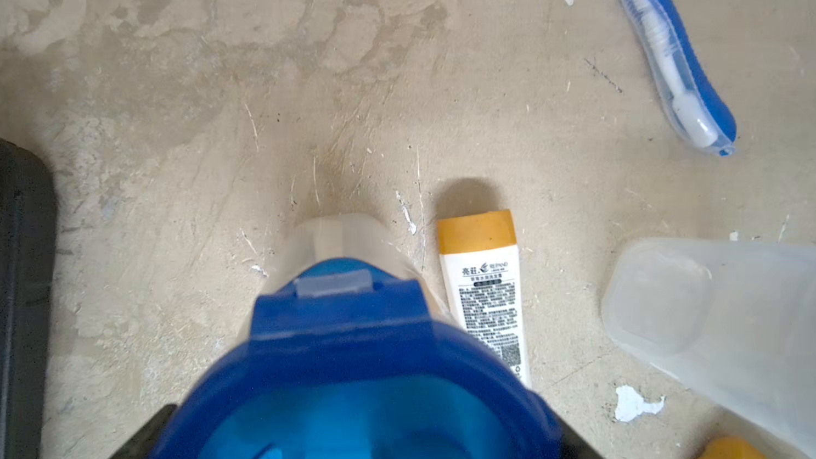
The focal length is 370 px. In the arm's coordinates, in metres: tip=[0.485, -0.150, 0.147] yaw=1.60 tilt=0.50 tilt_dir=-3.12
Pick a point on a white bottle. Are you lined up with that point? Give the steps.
White bottle: pixel (477, 239)
Going straight down, the gripper lands at: (356, 316)
Error right in the image ~ 0.065 m
Error up in the image ~ 0.043 m
Image right, in the arm's axes = (cos(yaw), sin(yaw)) = (cos(1.60), sin(1.60)) = (-0.029, 1.000)
Image up, in the arm's axes = (-sin(yaw), cos(yaw)) = (-1.000, -0.029)
Move = error right * image right + error up * image up = 0.065 * (-0.029, 1.000) + 0.043 * (-1.000, -0.029) = (-0.045, 0.064) m
New position = tip + move = (0.485, -0.150) + (-0.045, 0.064) = (0.440, -0.086) m
Distance to move = sqrt((-0.045)**2 + 0.064**2) = 0.078 m
Lined up (within 0.02 m)? 0.078 >= 0.02, so no
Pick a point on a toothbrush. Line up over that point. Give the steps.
Toothbrush: pixel (686, 104)
Going straight down, the gripper lands at: (356, 316)
Error right in the image ~ 0.184 m
Error up in the image ~ 0.113 m
Image right, in the arm's axes = (cos(yaw), sin(yaw)) = (cos(1.60), sin(1.60)) = (-0.029, 1.000)
Image up, in the arm's axes = (-sin(yaw), cos(yaw)) = (-1.000, -0.029)
Move = error right * image right + error up * image up = 0.184 * (-0.029, 1.000) + 0.113 * (-1.000, -0.029) = (-0.118, 0.181) m
New position = tip + move = (0.485, -0.150) + (-0.118, 0.181) = (0.367, 0.031) m
Distance to move = sqrt((-0.118)**2 + 0.181**2) = 0.216 m
Lined up before the move (within 0.02 m)? 0.216 >= 0.02, so no
